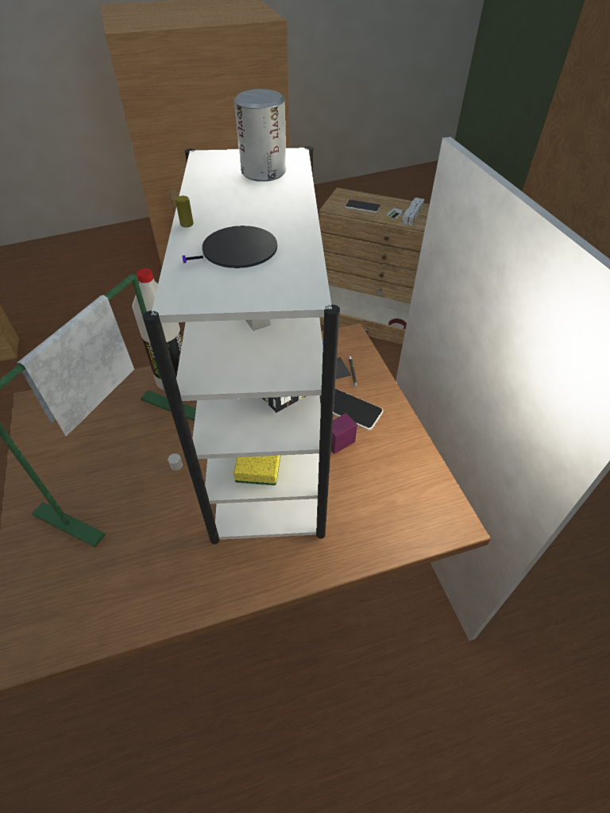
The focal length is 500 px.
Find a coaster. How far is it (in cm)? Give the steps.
Pixel: (239, 246)
Endpoints: (202, 246), (276, 246)
Apparent size = 276 - 202 = 74 px
Real size ≈ 9.8 cm
Distance from the camera = focal length · real size / apparent size = 500 · 9.8 / 74 = 66.2 cm
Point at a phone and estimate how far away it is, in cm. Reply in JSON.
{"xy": [356, 410], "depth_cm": 118.6}
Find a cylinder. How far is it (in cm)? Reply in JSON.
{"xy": [184, 211], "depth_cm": 67.9}
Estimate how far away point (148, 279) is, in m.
1.034
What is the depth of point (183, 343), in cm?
73.7
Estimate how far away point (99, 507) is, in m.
1.020
